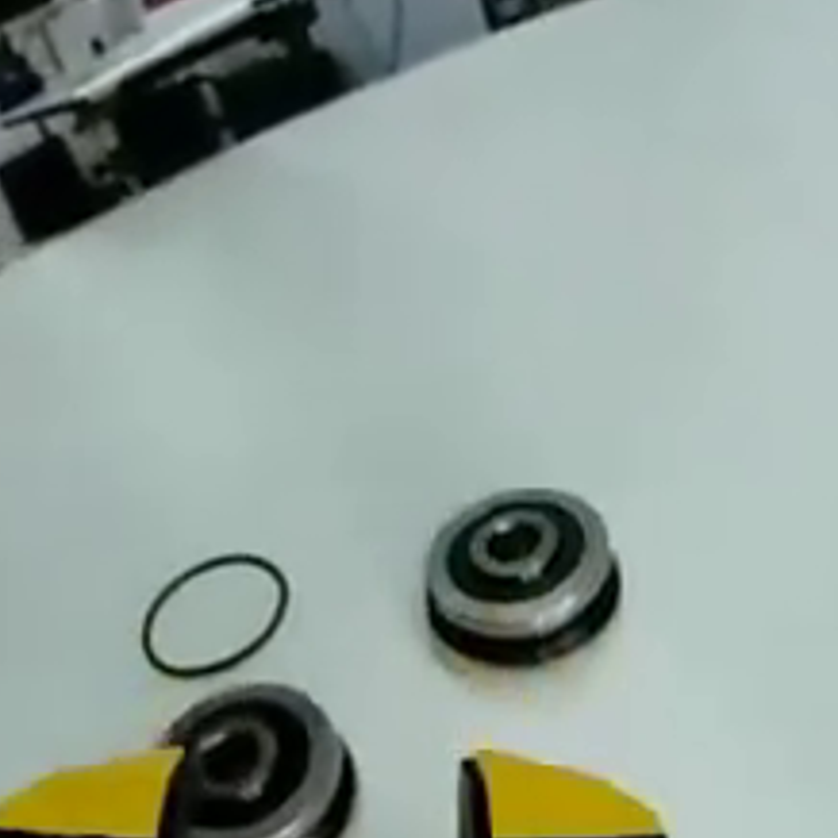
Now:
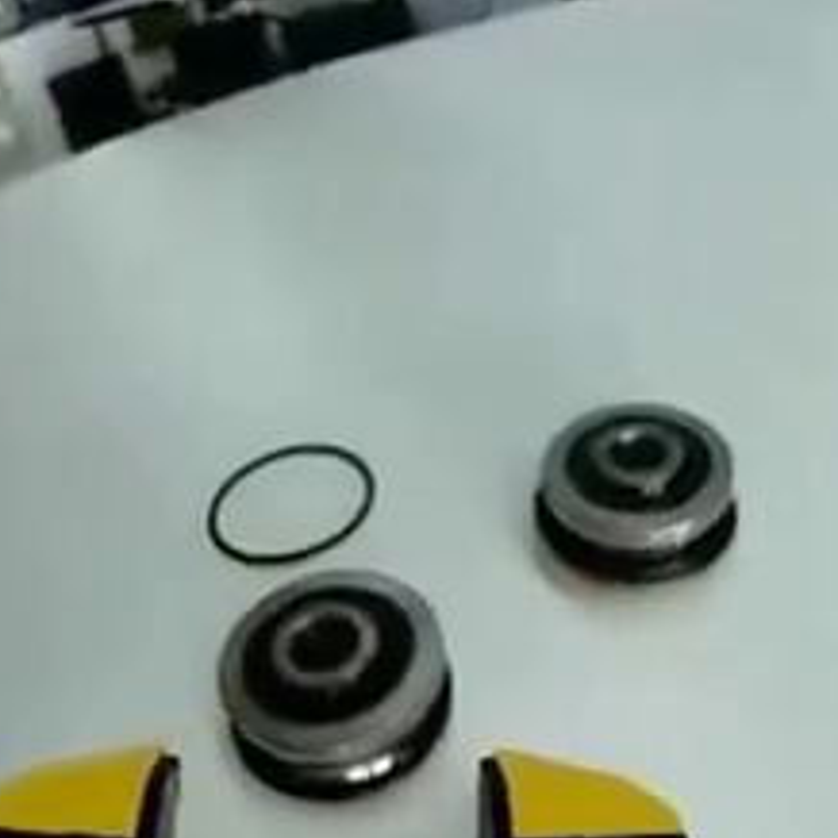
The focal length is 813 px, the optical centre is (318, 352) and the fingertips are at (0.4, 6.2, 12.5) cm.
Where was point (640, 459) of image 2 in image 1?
[516, 548]
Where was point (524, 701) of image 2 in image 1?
[431, 782]
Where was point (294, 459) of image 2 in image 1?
[216, 570]
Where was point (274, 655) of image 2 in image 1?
[193, 768]
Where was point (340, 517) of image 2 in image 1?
[256, 625]
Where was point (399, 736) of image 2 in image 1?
[305, 830]
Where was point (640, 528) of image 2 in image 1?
[520, 615]
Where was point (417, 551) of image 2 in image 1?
[324, 653]
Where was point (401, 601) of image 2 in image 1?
[300, 713]
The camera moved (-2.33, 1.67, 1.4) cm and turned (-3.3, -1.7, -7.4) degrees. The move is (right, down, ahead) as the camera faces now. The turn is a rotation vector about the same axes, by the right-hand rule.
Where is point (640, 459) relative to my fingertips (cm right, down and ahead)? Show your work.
Same point in image 1: (516, 548)
Lens distortion: too large to triangulate
Depth ~ 15.9 cm
Right of the camera ~ 6.7 cm
Down from the camera ~ 2.2 cm
From the fingertips = (right, down, depth) - fingertips = (6.7, 2.2, 15.9) - (0.4, 6.2, 12.5) = (6.3, -4.0, 3.4) cm
Between the fingers? no
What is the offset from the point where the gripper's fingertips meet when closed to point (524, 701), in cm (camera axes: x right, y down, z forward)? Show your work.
Same point in image 1: (431, 782)
Lens distortion: too large to triangulate
Depth ~ 14.0 cm
Right of the camera ~ 3.9 cm
Down from the camera ~ 6.6 cm
From the fingertips = (right, down, depth) - fingertips = (3.9, 6.6, 14.0) - (0.4, 6.2, 12.5) = (3.5, 0.4, 1.5) cm
Between the fingers? maybe
